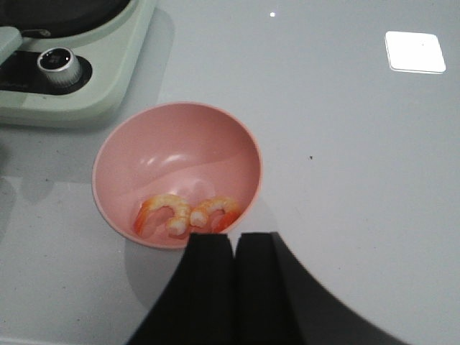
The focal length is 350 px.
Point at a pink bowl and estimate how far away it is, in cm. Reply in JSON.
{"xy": [189, 150], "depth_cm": 33.9}
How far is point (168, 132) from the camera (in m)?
0.326
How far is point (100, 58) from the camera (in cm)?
33.7
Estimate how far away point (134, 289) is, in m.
0.285
